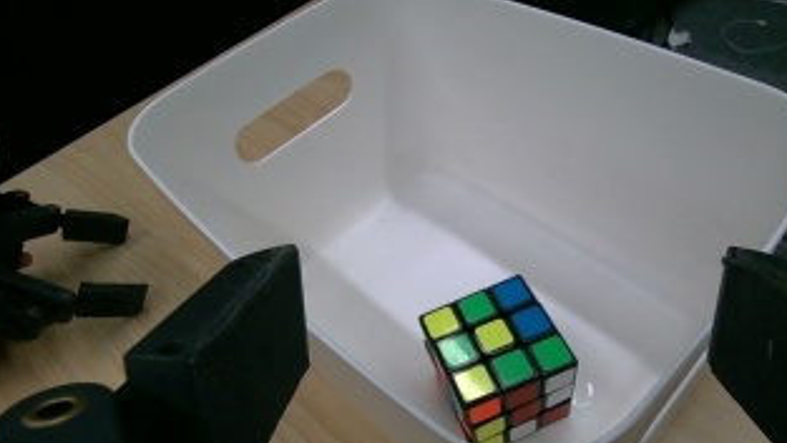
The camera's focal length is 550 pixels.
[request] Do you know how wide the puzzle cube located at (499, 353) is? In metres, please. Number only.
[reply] 0.06
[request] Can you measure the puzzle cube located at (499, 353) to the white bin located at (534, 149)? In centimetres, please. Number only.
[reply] 14
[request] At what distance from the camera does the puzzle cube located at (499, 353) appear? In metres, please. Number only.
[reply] 0.25
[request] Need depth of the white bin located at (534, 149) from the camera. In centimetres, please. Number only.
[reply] 33
